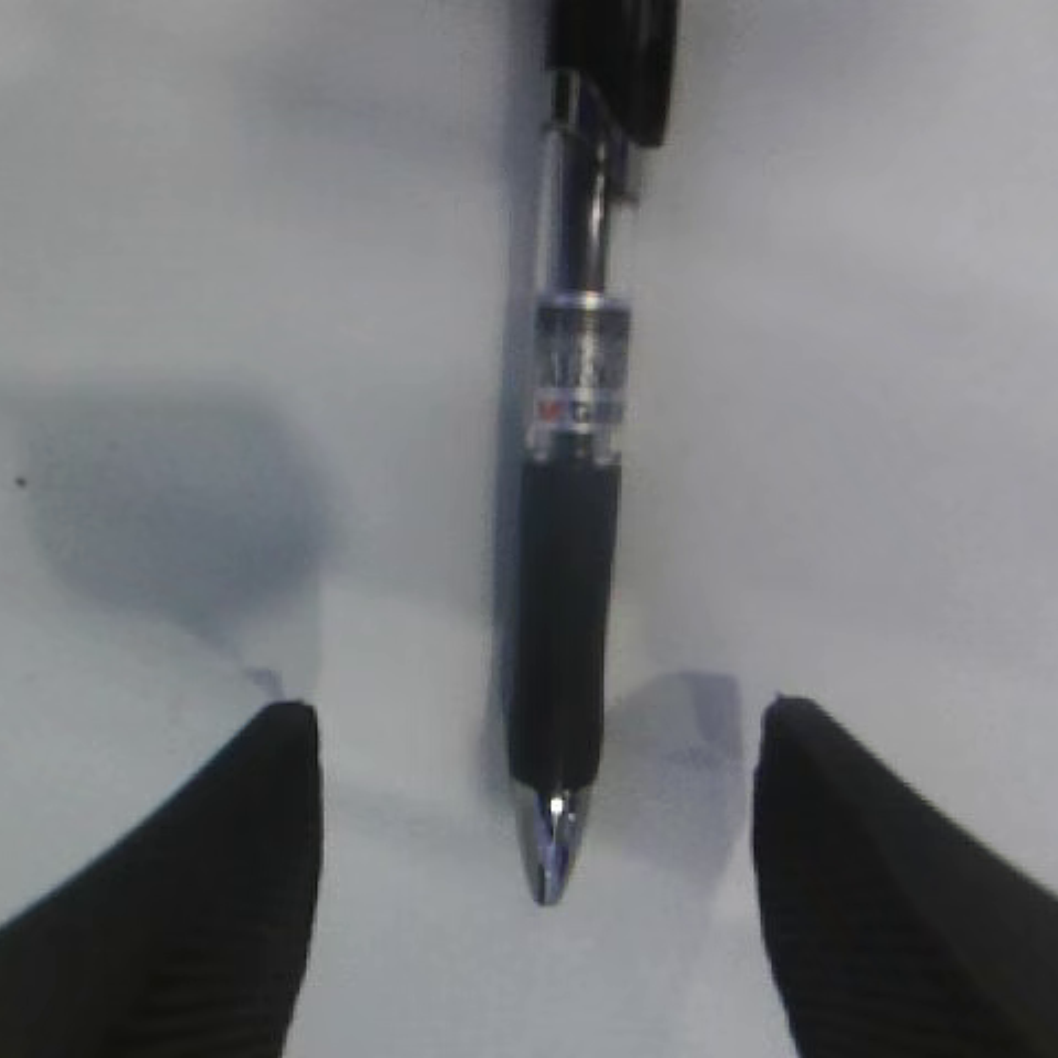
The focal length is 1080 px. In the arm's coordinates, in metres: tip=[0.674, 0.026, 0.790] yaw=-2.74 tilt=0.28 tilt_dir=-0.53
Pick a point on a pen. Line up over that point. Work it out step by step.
Pen: at (607, 45)
Spot straight below the gripper: (543, 763)
Offset right in the picture ≈ 0.005 m
Offset up in the picture ≈ 0.079 m
Picture right, in the arm's axes = (cos(yaw), sin(yaw)) = (cos(-2.74), sin(-2.74)) = (-0.920, -0.391)
Picture up, in the arm's axes = (-sin(yaw), cos(yaw)) = (0.391, -0.920)
Move = offset right × picture right + offset up × picture up = 0.005 × (-0.920, -0.391) + 0.079 × (0.391, -0.920) = (0.026, -0.075) m
Goal = tip + move = (0.674, 0.026) + (0.026, -0.075) = (0.700, -0.049) m
Distance to move = √(0.026² + (-0.075)²) = 0.079 m
Lined up already (within 0.02 m)? 0.079 ≥ 0.02, so no
